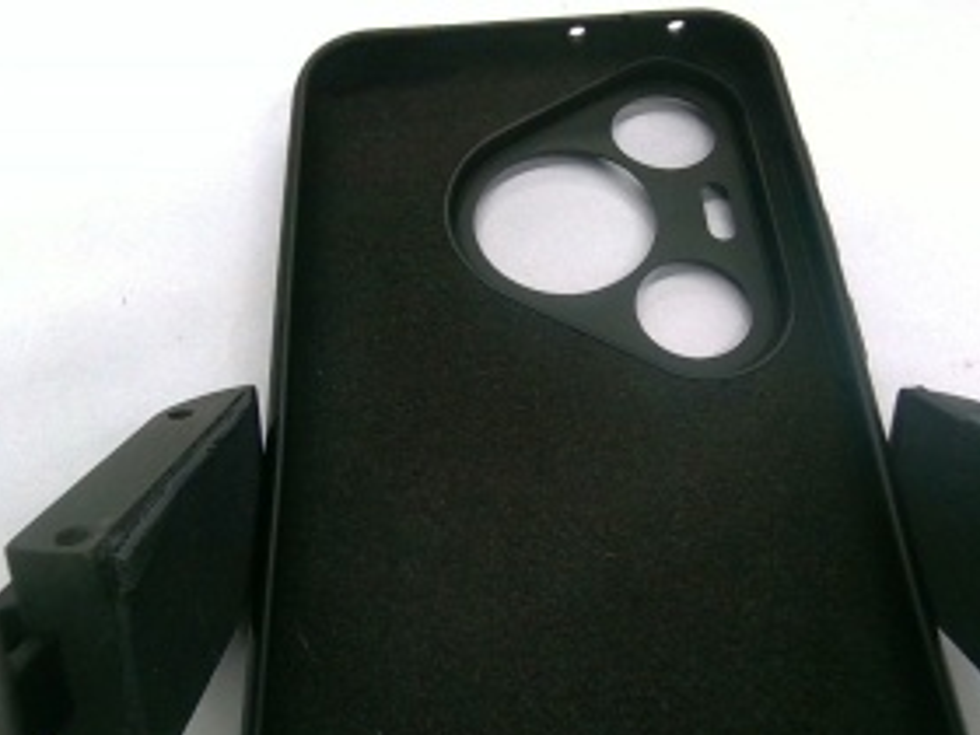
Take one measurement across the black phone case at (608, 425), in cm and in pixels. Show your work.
Real span ≈ 7.2 cm
Endpoints: (273, 424), (875, 427)
Apparent span = √((875 - 273)² + (427 - 424)²) = 602 px
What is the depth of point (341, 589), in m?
0.083
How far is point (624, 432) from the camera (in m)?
0.091
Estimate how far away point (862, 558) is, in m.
0.084
